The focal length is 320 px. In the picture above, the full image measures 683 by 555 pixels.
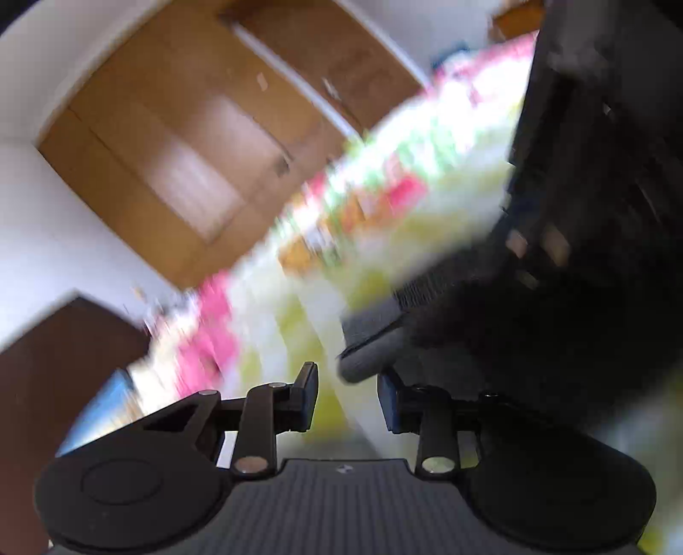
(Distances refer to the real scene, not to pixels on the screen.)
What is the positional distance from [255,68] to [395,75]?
1.443m

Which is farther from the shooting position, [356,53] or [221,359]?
[356,53]

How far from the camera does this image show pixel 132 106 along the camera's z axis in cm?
162.1

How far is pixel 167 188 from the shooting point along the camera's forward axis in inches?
75.05

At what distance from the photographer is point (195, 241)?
2084mm

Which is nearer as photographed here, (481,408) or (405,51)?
(481,408)

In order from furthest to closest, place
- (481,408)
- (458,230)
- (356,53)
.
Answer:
(356,53) → (458,230) → (481,408)

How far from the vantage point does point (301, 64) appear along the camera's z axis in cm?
228.9

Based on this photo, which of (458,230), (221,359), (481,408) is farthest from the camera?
(221,359)

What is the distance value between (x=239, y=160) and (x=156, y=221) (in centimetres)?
74.1

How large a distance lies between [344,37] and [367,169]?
8.142ft

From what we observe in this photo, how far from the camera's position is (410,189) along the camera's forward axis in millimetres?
542

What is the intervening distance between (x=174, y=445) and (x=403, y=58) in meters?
3.451

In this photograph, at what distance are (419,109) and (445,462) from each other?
1.099 m

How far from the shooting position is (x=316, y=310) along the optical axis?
1.426ft

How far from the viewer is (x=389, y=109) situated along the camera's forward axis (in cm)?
263.7

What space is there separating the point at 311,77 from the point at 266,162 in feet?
3.620

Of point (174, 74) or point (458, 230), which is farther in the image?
point (174, 74)

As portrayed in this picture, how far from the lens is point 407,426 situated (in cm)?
9.3

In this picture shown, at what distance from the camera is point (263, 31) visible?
6.850 ft

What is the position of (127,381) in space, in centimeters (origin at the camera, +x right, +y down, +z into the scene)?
(-55.2, 21.8, 65.2)

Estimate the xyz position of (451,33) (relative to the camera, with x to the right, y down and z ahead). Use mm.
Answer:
(860, -2110, 1811)

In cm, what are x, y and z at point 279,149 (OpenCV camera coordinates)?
(-45.6, -102.0, 203.5)
